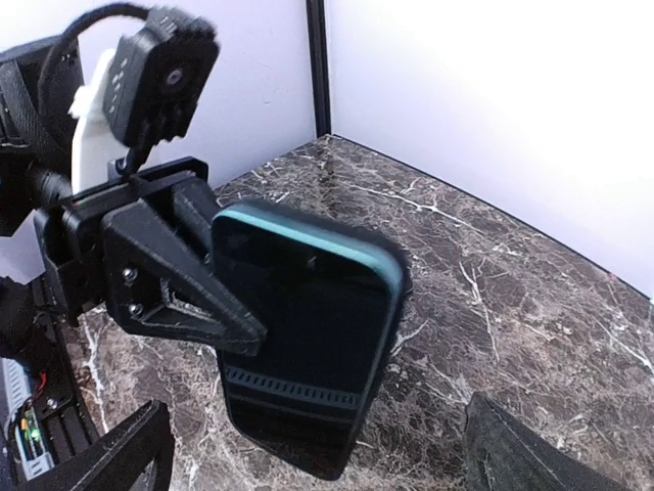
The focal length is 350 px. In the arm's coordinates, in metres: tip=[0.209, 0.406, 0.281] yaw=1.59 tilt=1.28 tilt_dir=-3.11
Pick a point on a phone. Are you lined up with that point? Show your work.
Phone: pixel (323, 281)
Where the gripper would land if it went straight down: (328, 482)
Gap right in the picture ≈ 0.002 m
Gap up in the picture ≈ 0.039 m
Picture right, in the arm's axes = (cos(yaw), sin(yaw)) = (cos(1.59), sin(1.59)) = (-0.019, 1.000)
Picture up, in the arm's axes = (-sin(yaw), cos(yaw)) = (-1.000, -0.019)
Move = gap right × picture right + gap up × picture up = 0.002 × (-0.019, 1.000) + 0.039 × (-1.000, -0.019) = (-0.039, 0.001) m
Target = tip + move = (0.209, 0.406) + (-0.039, 0.001) = (0.170, 0.407) m
Distance to move = √((-0.039)² + 0.001²) = 0.039 m
Lined up (within 0.02 m)? 0.039 ≥ 0.02, so no
